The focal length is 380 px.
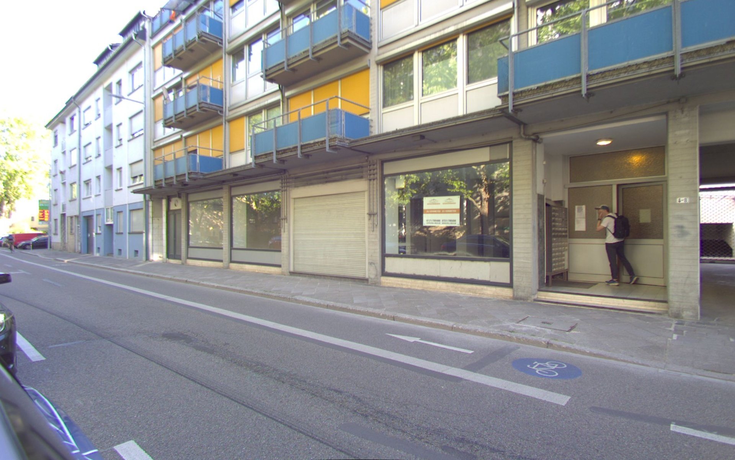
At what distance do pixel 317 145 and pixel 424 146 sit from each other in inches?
110

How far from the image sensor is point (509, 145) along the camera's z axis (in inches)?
321

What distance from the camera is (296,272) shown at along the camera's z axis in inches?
504

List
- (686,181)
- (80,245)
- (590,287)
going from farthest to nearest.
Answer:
(80,245) > (590,287) > (686,181)

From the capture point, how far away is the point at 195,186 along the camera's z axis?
17094 millimetres

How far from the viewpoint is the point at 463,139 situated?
8740mm

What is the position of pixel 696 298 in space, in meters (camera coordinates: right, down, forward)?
(5.33, 1.08, 6.09)

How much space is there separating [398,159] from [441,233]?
36.1ft

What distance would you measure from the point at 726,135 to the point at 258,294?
996cm

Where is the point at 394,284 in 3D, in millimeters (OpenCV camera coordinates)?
(873, 1430, 10130)

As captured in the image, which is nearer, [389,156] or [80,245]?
[389,156]

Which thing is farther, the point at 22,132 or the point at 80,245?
the point at 22,132

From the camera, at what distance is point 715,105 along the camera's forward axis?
247 inches

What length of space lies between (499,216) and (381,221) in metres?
8.24

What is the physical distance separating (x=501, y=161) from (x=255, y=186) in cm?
945

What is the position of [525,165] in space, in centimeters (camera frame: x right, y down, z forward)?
(335, -126, 785)

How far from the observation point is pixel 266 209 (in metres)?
21.8

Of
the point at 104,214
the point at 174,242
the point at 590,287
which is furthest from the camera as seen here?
the point at 104,214

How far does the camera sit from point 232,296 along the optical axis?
10.3 m

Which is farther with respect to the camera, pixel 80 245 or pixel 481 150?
pixel 80 245

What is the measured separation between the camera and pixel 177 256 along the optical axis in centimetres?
1902

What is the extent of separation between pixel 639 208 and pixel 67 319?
12137 millimetres

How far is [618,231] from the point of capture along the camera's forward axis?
8.43m
